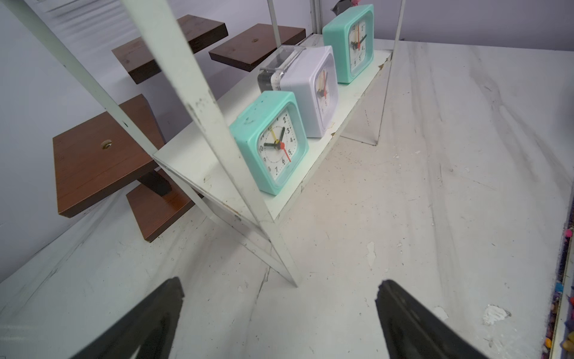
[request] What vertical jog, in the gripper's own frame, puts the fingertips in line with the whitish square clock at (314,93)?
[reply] up 7.0 centimetres
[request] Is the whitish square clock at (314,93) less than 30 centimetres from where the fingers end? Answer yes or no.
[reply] yes
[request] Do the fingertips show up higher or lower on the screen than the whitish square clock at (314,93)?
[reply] lower
